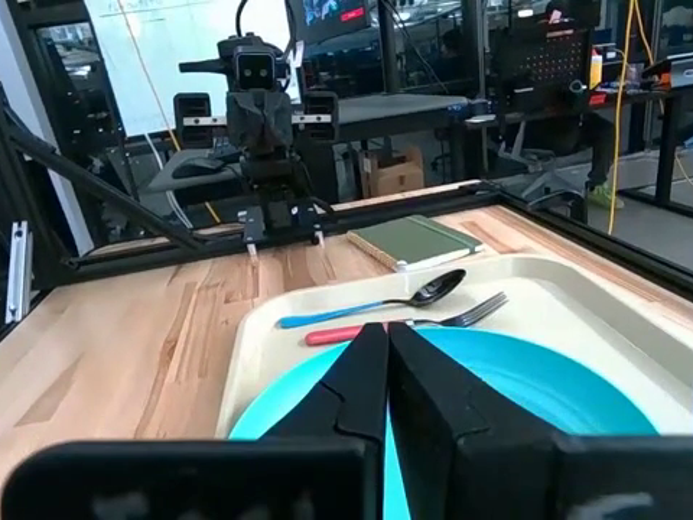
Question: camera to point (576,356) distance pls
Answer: I'd estimate 37.7 cm.

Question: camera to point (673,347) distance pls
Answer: I'd estimate 34.9 cm.

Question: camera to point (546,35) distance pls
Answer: I'd estimate 213.6 cm.

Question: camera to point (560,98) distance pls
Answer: I'd estimate 222.7 cm.

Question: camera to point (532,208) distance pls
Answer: I'd estimate 68.0 cm.

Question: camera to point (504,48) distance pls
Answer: I'd estimate 215.6 cm.

